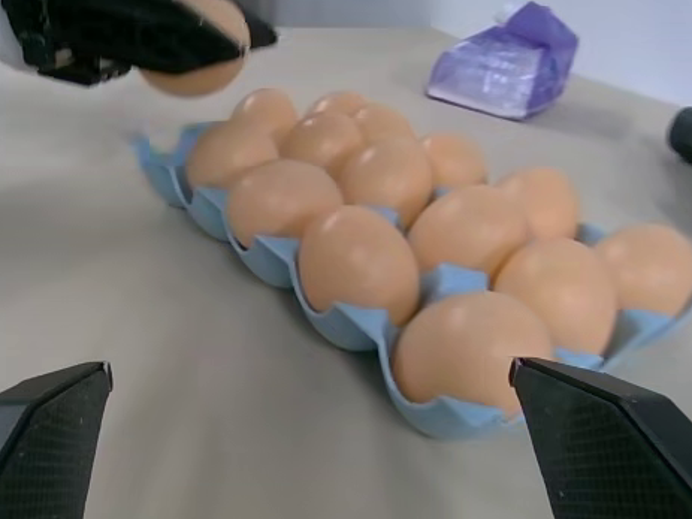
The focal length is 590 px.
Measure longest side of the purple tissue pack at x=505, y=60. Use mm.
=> 135 mm
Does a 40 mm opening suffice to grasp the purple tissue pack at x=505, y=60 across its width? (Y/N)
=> N
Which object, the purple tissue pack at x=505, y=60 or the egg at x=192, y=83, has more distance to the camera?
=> the purple tissue pack
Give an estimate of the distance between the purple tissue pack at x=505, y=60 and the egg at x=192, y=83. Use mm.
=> 379 mm
